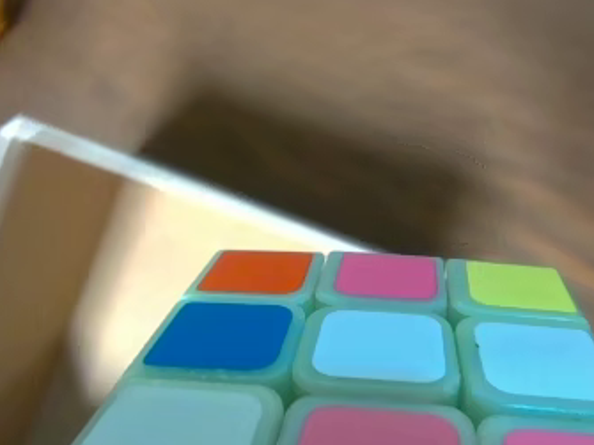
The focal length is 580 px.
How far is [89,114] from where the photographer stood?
36.0 centimetres

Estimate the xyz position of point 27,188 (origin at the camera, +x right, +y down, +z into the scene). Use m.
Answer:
(-0.117, -0.015, 0.269)

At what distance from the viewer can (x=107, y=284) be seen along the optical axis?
35.2 cm

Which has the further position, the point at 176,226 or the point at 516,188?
the point at 176,226

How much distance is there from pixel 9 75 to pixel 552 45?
0.322m

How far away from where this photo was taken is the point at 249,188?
33.6 cm

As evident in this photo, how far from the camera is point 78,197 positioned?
1.025 ft

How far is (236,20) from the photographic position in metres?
0.343

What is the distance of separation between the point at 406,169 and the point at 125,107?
17.1cm

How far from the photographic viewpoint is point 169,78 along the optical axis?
1.150ft

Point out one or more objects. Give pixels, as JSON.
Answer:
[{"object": "pastel puzzle cube", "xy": [382, 413]}]

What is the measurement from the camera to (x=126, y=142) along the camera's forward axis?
0.354 metres

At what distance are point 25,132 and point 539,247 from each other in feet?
0.829

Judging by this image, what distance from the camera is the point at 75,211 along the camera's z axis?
1.030ft

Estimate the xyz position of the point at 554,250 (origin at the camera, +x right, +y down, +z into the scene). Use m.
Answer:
(0.139, 0.015, 0.297)

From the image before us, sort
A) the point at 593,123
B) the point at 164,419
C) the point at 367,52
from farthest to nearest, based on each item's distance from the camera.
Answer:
1. the point at 367,52
2. the point at 593,123
3. the point at 164,419

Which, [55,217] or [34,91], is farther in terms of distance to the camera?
[34,91]

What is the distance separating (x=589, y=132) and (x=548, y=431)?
27.8 centimetres
